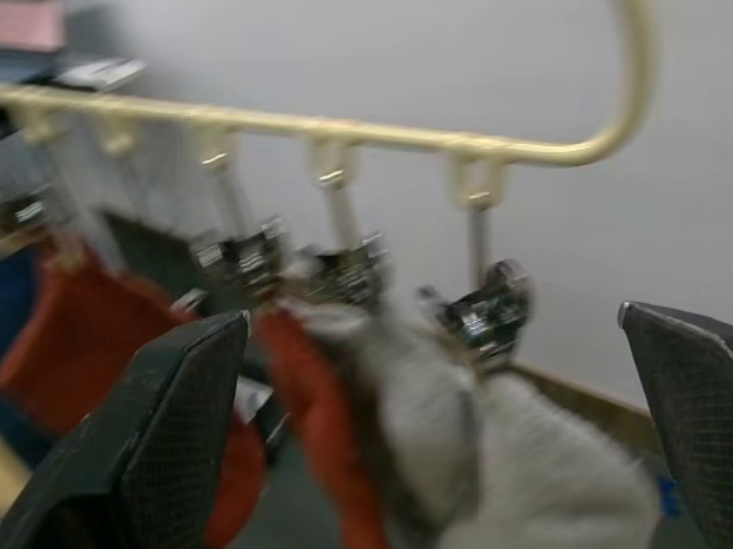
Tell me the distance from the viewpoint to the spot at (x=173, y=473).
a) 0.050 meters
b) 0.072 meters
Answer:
b)
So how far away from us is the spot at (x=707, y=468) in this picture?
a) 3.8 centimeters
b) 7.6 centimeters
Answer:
b)
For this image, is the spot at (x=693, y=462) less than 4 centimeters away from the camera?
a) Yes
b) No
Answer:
b)
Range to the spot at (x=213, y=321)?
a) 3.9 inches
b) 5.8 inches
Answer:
a)
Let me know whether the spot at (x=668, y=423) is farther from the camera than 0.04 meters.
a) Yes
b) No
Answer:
a)
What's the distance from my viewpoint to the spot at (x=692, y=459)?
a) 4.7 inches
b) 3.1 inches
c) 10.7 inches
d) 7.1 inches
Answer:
b)
